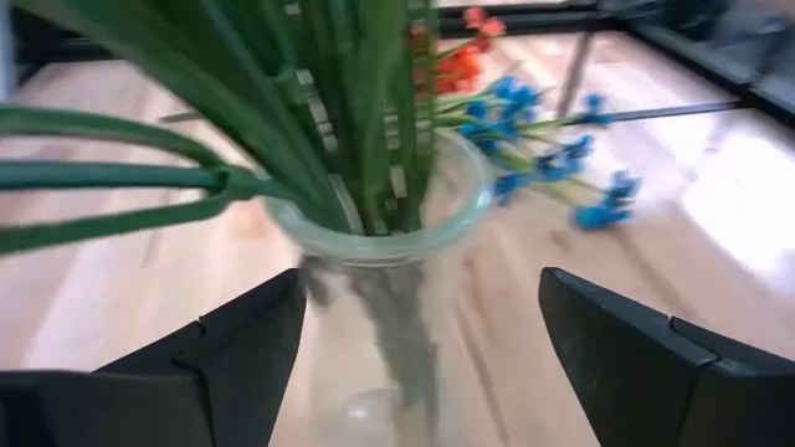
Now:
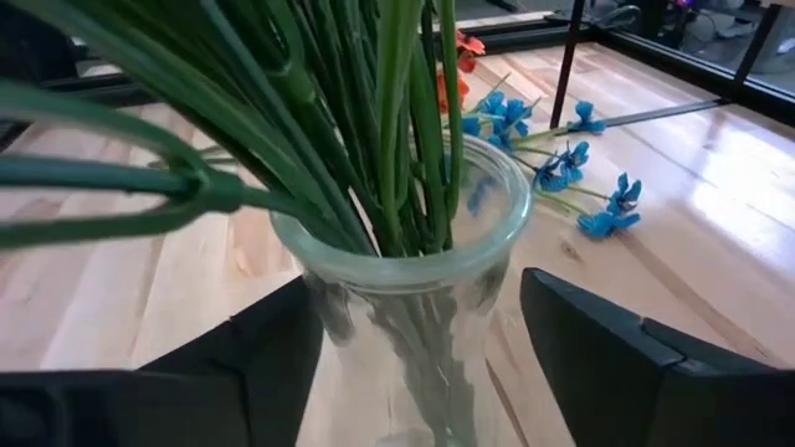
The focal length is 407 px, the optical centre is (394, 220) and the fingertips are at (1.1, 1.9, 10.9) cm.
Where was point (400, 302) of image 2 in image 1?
[374, 274]
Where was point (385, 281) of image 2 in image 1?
[361, 255]
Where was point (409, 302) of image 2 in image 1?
[381, 274]
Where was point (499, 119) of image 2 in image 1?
[510, 104]
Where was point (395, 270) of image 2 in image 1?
[370, 246]
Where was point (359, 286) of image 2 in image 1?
[339, 259]
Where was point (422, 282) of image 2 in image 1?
[393, 257]
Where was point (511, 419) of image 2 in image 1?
[479, 383]
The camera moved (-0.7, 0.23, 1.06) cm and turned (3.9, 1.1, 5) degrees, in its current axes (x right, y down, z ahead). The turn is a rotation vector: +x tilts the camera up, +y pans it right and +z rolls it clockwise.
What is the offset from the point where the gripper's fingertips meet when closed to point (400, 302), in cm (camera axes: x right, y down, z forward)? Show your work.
Match in image 1: (374, 274)
Lens distortion: small
Corrected for the turn = (374, 274) rotated by (-3.9, -1.1, -5) degrees = (372, 304)
Shift in x = 372 - 400 = -28 px
Pixels from centre = 372 - 394 = -22 px
Depth = (focal length * move right - pixels from centre * move ahead) / shift = (407 * (-0.7) - (-22) * 1.06) / (-28) = (-284.9 - (-23.32)) / (-28) = -261.58 / (-28) = 9.3 cm
Right of the camera = (x - centre x) * depth / focal length = (400 - 394) * 9.3 / 407 = 0.1 cm
Down from the camera = (y - centre y) * depth / focal length = (302 - 220) * 9.3 / 407 = 1.9 cm
From the fingertips = (right, down, depth) - fingertips = (0.1, 1.9, 9.3) - (1.1, 1.9, 10.9) = (-1.0, 0.0, -1.6) cm
Would the fingertips close on that exact spot? yes
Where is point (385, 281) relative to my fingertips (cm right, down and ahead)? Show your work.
Match in image 1: (361, 255)
Lens distortion: small
Corrected for the turn = (361, 255) rotated by (-3.9, -1.1, -5) degrees = (357, 286)
Shift in x = 357 - 385 = -28 px
Pixels from centre = 357 - 394 = -37 px
Depth = (focal length * move right - pixels from centre * move ahead) / shift = (407 * (-0.7) - (-37) * 1.06) / (-28) = (-284.9 - (-39.22)) / (-28) = -245.68 / (-28) = 8.8 cm
Right of the camera = (x - centre x) * depth / focal length = (385 - 394) * 8.8 / 407 = -0.2 cm
Down from the camera = (y - centre y) * depth / focal length = (281 - 220) * 8.8 / 407 = 1.3 cm
From the fingertips = (right, down, depth) - fingertips = (-0.2, 1.3, 8.8) - (1.1, 1.9, 10.9) = (-1.3, -0.6, -2.1) cm
Would the fingertips close on that exact spot? maybe
